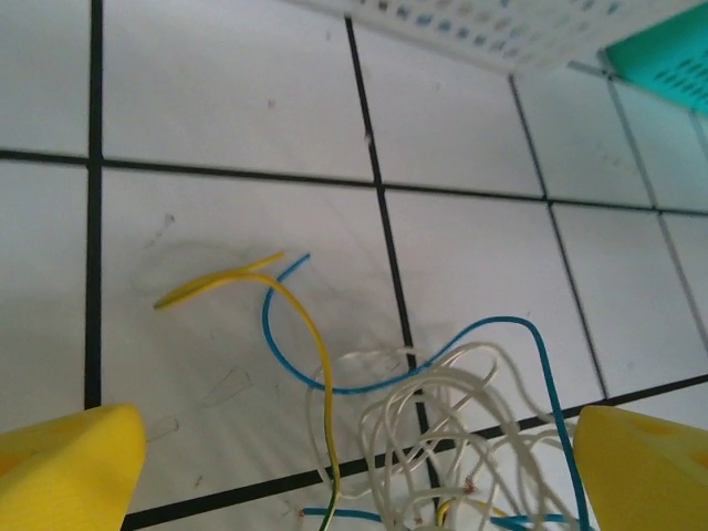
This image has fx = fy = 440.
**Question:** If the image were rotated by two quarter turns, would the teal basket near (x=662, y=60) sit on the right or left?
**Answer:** left

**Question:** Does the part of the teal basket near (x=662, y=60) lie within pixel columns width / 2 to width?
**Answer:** yes

